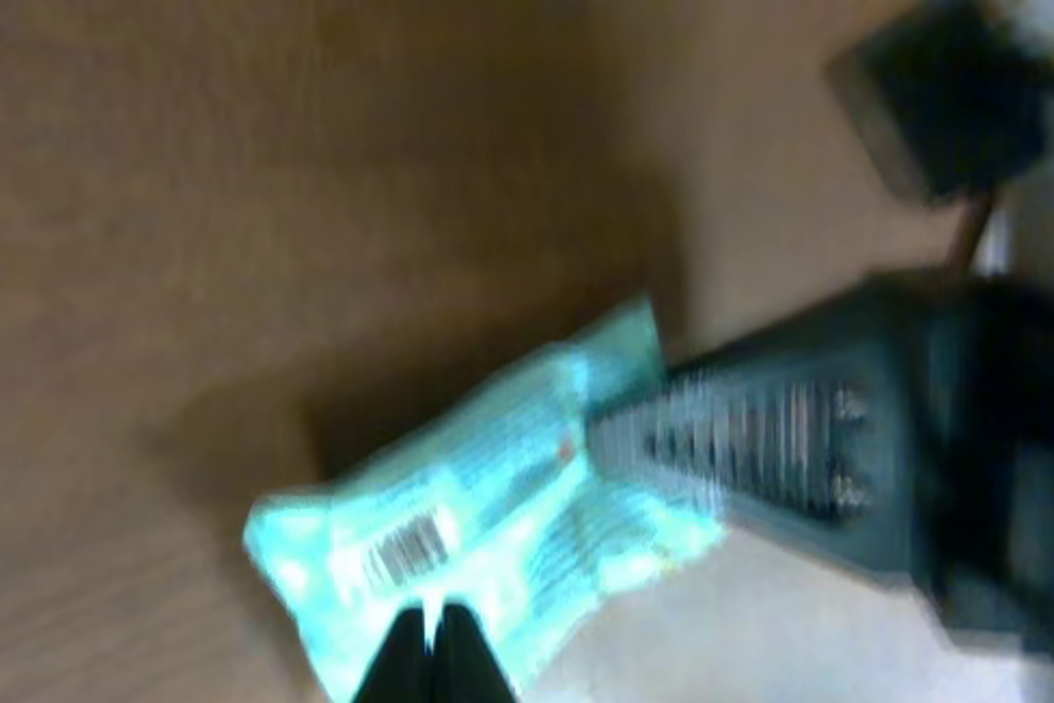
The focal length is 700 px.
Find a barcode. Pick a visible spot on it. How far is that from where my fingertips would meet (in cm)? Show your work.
Where the fingertips would meet: pixel (434, 636), depth ~ 9.5 cm
Barcode: pixel (406, 553), depth ~ 16.0 cm
Ahead = object depth - fingertip depth = 16.0 - 9.5 = 6.5 cm
Right of the fingertips ~ -0.7 cm
Down from the fingertips ~ 0.4 cm
Total distance = sqrt(ahead**2 + right**2 + down**2) = sqrt(6.5**2 + (-0.7)**2 + 0.4**2) = 6.5 cm
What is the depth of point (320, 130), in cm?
16.9
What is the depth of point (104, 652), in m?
0.16
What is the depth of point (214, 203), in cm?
15.9
